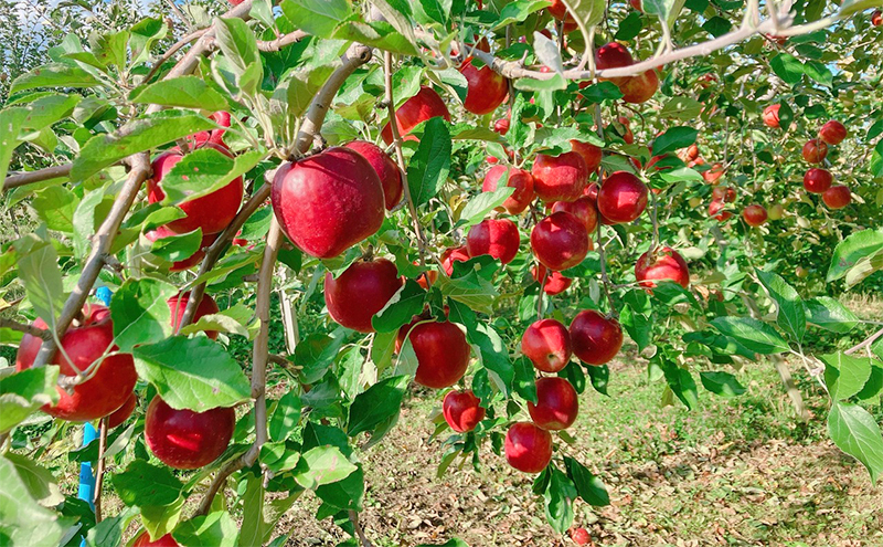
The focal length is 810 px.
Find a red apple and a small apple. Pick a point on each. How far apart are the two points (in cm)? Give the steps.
Red apple: at (80, 360), depth ≈ 56.4 cm
Small apple: at (328, 201), depth ≈ 59.0 cm
Difference in the image plane ≈ 20.3 cm
Depth difference = 59.0 − 56.4 = 2.6 cm
Distance = √(difference in the image plane² + depth difference²) = √(20.3² + 2.6²) = 20.5 cm
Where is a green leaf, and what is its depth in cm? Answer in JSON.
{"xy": [137, 139], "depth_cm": 51.2}
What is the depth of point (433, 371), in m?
0.802
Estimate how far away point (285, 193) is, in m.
0.596
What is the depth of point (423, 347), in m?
0.788
